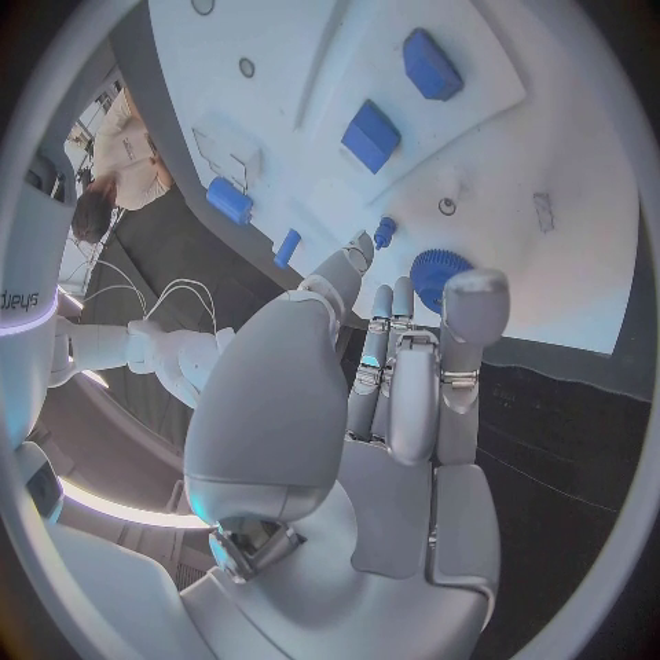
Question: How much is the distance from the blue gear located at [439, 272] to the spot at pixel [442, 205]? Use mm. Answer in JSON.
Answer: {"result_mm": 44}

Question: Which is nearer to the camera, would you say: the spot at pixel [403, 136] or the blue gear located at [439, 272]? Answer in JSON.
Answer: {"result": "spot at pixel [403, 136]"}

Question: Report the depth value at the spot at pixel [429, 319]. Use mm. Answer in JSON.
Answer: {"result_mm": 201}

Question: Say the depth of the spot at pixel [259, 290]. Use mm. Answer in JSON.
Answer: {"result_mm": 1207}

Question: distance from camera to the spot at pixel [490, 421]? Use mm. Answer in JSON.
Answer: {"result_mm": 495}

Question: Which object lies further away from the lens, the spot at pixel [442, 205] or the spot at pixel [351, 363]? Answer in JSON.
Answer: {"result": "spot at pixel [351, 363]"}

Question: Distance of the spot at pixel [490, 421] relative to the spot at pixel [403, 136]? Use mm. Answer in JSON.
Answer: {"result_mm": 750}

Question: Is the camera more than 2000 millimeters away from the spot at pixel [239, 263]? Answer in JSON.
Answer: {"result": false}

